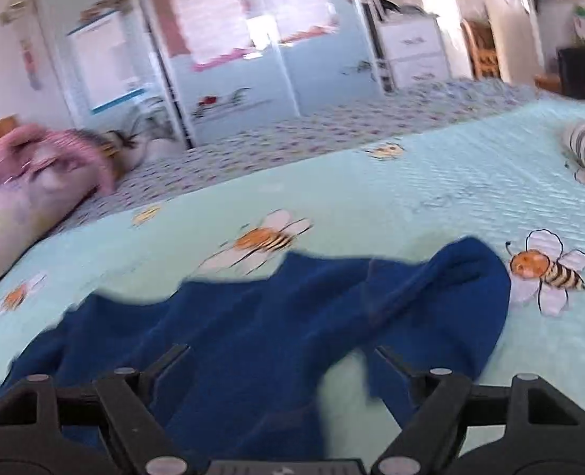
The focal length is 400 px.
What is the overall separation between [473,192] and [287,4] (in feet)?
6.841

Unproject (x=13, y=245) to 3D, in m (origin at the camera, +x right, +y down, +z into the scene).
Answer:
(-0.791, 0.014, 0.924)

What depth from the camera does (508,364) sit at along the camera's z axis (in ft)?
0.861

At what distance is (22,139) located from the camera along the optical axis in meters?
1.068

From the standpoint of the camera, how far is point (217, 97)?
2343 millimetres

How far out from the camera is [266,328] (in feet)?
1.243

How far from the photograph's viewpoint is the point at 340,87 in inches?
91.71

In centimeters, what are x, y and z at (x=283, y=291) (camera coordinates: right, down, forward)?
(-0.9, 5.8, 42.5)

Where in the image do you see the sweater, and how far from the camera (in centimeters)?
(284, 304), 40.1 centimeters

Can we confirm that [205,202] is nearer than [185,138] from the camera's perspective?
Yes

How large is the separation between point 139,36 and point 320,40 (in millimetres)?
1141

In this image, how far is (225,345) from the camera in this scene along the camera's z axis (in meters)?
0.375

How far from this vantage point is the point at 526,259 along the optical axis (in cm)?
36.4

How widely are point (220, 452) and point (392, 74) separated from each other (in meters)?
2.395

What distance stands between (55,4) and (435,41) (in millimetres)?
2521

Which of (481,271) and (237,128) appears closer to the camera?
(481,271)

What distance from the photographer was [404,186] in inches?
24.92

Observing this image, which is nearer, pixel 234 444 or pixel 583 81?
pixel 234 444
